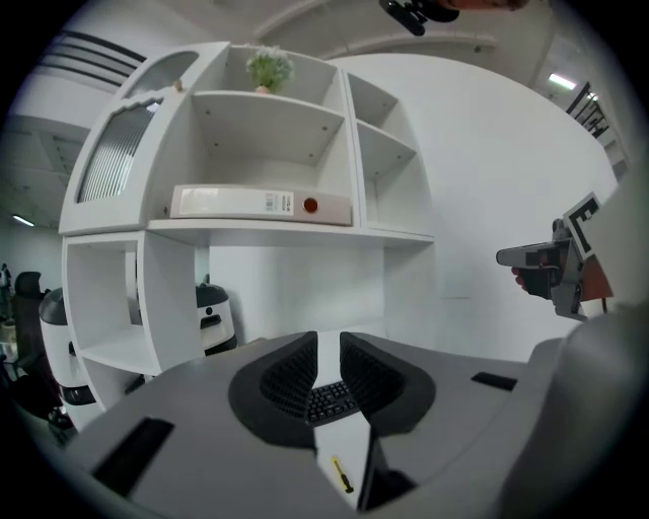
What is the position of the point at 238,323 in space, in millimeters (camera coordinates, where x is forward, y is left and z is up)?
(1178, 766, -582)

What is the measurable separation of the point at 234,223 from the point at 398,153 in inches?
21.73

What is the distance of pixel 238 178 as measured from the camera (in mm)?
431

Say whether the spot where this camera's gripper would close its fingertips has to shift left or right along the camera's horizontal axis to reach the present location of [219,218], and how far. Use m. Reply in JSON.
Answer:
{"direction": "left", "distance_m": 0.178}

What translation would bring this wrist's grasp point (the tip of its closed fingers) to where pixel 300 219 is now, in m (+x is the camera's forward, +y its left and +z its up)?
(0.147, 0.052, 0.119)

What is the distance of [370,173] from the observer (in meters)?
0.59

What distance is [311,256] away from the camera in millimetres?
870

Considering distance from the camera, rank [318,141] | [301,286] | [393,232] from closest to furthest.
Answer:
[393,232] → [318,141] → [301,286]

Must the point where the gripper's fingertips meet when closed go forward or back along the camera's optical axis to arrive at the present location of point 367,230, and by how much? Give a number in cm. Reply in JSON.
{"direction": "forward", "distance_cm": 20.8}

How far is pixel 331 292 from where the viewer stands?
805mm

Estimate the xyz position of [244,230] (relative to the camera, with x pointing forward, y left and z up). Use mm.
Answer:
(237, 136, 45)

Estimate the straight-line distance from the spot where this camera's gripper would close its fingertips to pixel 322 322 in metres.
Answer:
0.78

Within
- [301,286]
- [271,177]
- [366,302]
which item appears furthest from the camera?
[301,286]

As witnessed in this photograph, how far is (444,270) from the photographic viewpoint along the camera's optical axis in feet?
1.89

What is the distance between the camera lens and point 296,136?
380 mm

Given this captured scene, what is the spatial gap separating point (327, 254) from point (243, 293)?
817 mm

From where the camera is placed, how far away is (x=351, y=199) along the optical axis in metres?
0.32

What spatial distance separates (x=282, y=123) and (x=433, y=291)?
0.67m

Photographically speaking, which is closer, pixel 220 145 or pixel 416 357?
pixel 416 357

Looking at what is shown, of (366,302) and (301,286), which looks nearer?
(366,302)

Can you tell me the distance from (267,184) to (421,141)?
0.81 metres

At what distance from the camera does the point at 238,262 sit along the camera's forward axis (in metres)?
1.20

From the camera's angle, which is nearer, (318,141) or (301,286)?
(318,141)

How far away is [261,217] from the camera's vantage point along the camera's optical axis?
0.770 feet

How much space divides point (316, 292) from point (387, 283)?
0.40 m

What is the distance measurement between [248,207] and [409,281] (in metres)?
0.54

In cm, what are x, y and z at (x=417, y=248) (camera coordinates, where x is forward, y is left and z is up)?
(48.3, -31.3, 3.1)
